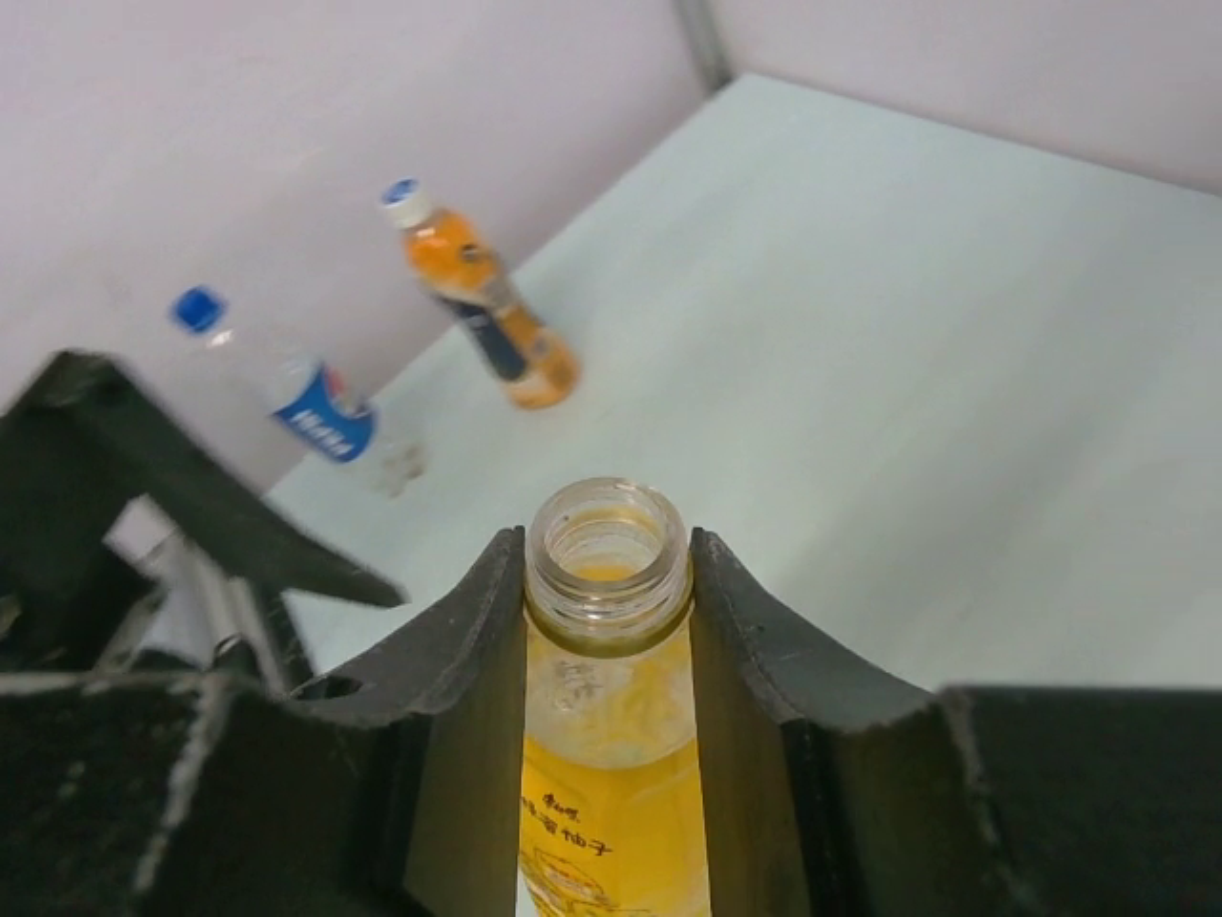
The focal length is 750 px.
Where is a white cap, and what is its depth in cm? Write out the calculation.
Pixel: (405, 201)
Edges: (395, 182), (417, 225)
Size in the image = √((417 − 395)² + (225 − 182)²) = 48 px
Physical size ≈ 3.2 cm
Depth = focal length × physical size ÷ size in the image = 750 × 3.2 ÷ 48 = 50.0 cm
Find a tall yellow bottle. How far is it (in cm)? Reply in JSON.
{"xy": [613, 816], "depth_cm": 15.8}
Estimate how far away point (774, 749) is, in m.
0.066
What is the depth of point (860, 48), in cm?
66.1
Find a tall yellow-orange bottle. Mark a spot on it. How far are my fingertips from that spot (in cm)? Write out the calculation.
Where the fingertips would meet: pixel (613, 547), depth ≈ 14.9 cm
Tall yellow-orange bottle: pixel (464, 276), depth ≈ 53.1 cm
Ahead = object depth − fingertip depth = 53.1 − 14.9 = 38.2 cm
Right of the fingertips ≈ -10.9 cm
Down from the fingertips ≈ -15.0 cm
Total distance = √(ahead² + right² + down²) = √(38.2² + (-10.9)² + (-15.0)²) = 42.5 cm
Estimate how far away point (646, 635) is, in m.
0.136
